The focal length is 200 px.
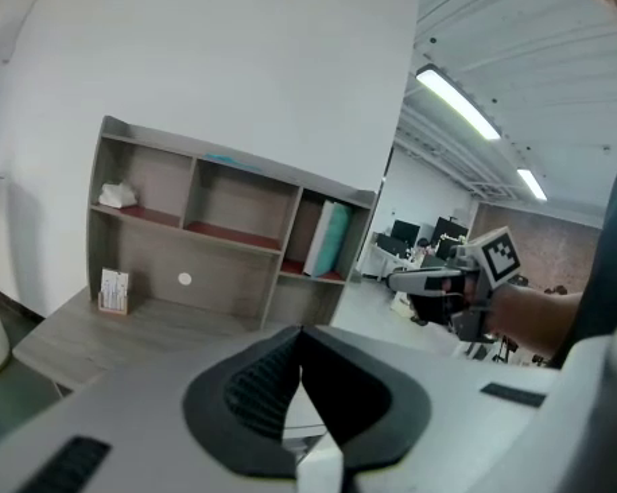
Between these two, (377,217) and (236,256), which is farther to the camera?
(377,217)

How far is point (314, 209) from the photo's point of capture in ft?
2.449

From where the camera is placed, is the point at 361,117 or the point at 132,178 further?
the point at 361,117

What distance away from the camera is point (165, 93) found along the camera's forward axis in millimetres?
467

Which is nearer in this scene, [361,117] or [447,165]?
[361,117]

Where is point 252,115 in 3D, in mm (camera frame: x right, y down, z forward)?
(-183, -434, 575)

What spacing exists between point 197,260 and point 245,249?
183 mm

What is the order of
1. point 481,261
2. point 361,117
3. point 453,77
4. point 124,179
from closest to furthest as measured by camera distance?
point 481,261 < point 124,179 < point 361,117 < point 453,77

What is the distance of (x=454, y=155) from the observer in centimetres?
319.8

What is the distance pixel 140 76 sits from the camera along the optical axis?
0.417 meters

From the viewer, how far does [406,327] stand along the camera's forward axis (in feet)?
8.643

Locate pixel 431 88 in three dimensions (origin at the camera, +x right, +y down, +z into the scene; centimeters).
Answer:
(107.8, -132.6, 129.3)

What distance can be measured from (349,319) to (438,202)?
11.886 feet

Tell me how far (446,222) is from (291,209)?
4684 mm

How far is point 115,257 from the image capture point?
0.575 metres

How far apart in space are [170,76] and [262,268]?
30.13 inches

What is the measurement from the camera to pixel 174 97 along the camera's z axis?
48.2 centimetres

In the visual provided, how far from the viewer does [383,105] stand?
685mm

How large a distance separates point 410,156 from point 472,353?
3.632 m

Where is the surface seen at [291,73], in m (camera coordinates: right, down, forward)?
(-0.053, -0.601, 0.561)

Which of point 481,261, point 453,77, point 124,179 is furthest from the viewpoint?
point 453,77

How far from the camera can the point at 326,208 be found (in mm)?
612

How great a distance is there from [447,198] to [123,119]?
558.7 cm
